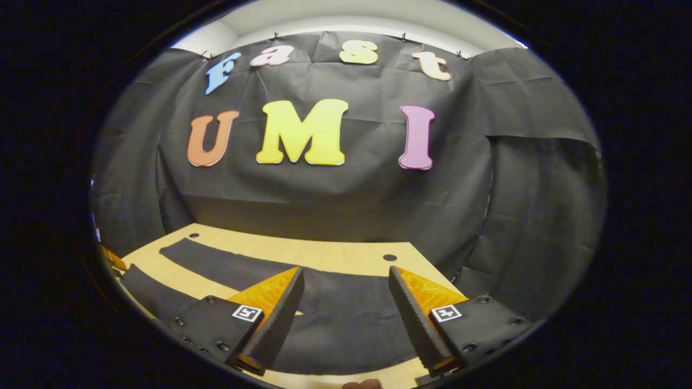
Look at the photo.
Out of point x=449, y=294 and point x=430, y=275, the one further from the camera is point x=430, y=275.
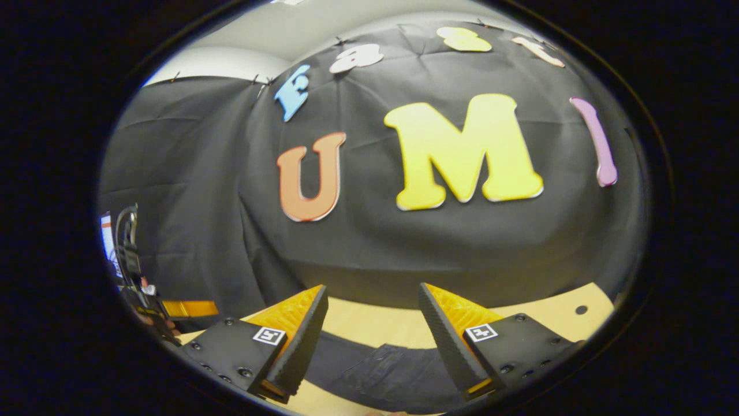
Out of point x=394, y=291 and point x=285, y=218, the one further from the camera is point x=285, y=218.
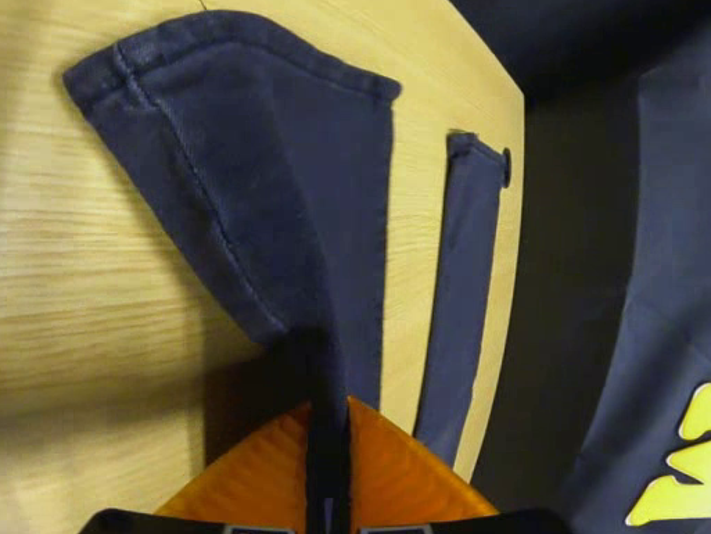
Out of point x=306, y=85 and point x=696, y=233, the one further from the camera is point x=696, y=233.
